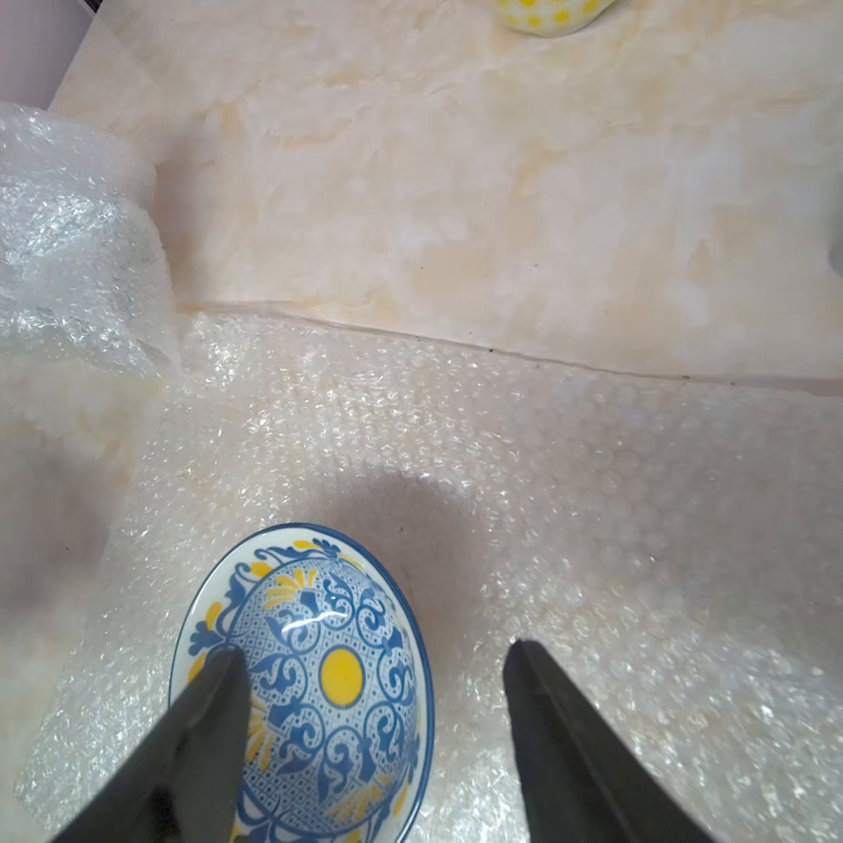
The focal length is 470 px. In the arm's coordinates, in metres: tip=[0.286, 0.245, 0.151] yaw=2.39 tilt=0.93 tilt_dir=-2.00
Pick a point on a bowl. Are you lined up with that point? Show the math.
Bowl: at (298, 598)
Going straight down, the gripper lands at: (503, 647)
Error right in the image: about -0.091 m
Error up in the image: about 0.019 m
Image right, in the arm's axes = (cos(yaw), sin(yaw)) = (cos(2.39), sin(2.39)) = (-0.731, 0.683)
Image up, in the arm's axes = (-sin(yaw), cos(yaw)) = (-0.683, -0.731)
Move = error right * image right + error up * image up = -0.091 * (-0.731, 0.683) + 0.019 * (-0.683, -0.731) = (0.054, -0.076) m
Target = tip + move = (0.286, 0.245) + (0.054, -0.076) = (0.340, 0.169) m
Length of the move = sqrt(0.054^2 + (-0.076)^2) = 0.093 m
Lined up (within 0.02 m)? 0.093 >= 0.02, so no
